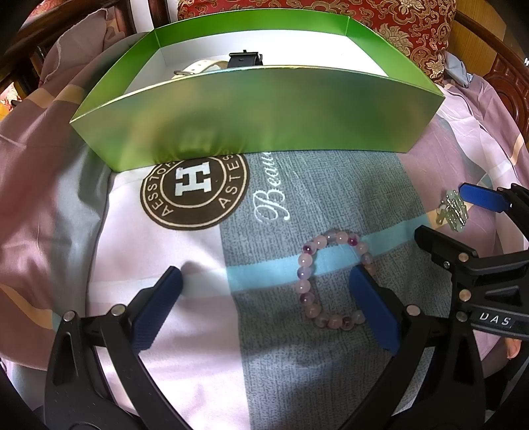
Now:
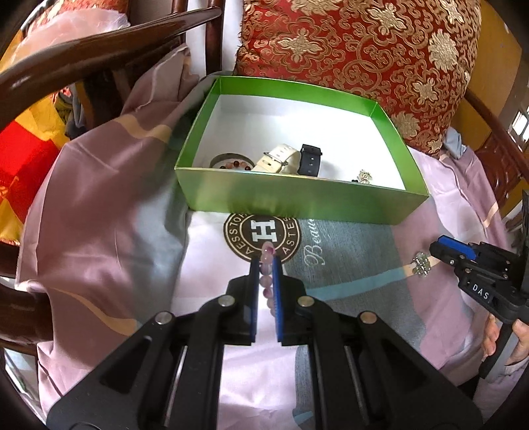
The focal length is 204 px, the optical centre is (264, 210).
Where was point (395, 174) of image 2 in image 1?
hidden
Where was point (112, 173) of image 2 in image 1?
[21, 149]
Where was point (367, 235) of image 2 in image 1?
[362, 168]
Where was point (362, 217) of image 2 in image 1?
[348, 140]
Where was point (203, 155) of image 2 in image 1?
hidden
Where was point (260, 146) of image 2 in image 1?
hidden
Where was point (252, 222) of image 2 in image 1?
[178, 169]
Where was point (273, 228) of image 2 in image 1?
[207, 173]
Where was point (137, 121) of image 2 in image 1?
[47, 91]
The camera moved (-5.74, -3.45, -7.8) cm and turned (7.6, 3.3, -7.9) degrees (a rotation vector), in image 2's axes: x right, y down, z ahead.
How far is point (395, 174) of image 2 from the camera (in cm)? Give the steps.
In image 1: hidden, so can't triangulate
Depth ≈ 24.8 cm
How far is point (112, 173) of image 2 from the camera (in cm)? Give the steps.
In image 1: (21, 149)
Lens distortion: too large to triangulate
Depth ≈ 13.4 cm
